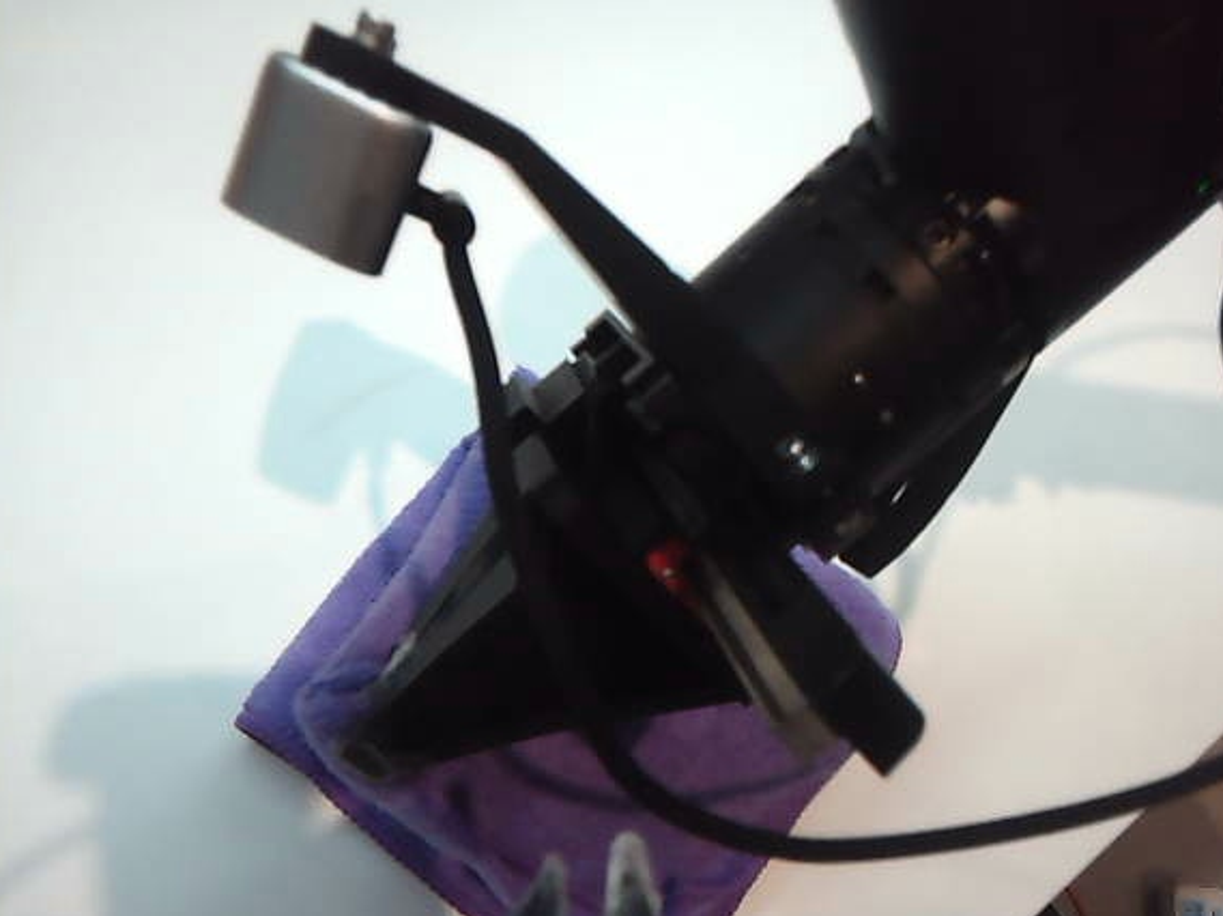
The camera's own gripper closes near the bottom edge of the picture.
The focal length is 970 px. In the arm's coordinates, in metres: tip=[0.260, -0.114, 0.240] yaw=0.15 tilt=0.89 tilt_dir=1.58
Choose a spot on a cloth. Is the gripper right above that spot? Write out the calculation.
Cloth: pixel (473, 822)
Going straight down, the gripper lands at: (524, 903)
Error right in the picture ≈ -0.016 m
Error up in the picture ≈ 0.021 m
Picture right, in the arm's axes = (cos(yaw), sin(yaw)) = (cos(0.15), sin(0.15)) = (0.989, 0.149)
Picture up, in the arm's axes = (-sin(yaw), cos(yaw)) = (-0.149, 0.989)
Move = error right × picture right + error up × picture up = -0.016 × (0.989, 0.149) + 0.021 × (-0.149, 0.989) = (-0.019, 0.018) m
New position = tip + move = (0.260, -0.114) + (-0.019, 0.018) = (0.241, -0.096) m
Distance to move = √((-0.019)² + 0.018²) = 0.026 m
Lined up (within 0.02 m)? 0.026 ≥ 0.02, so no
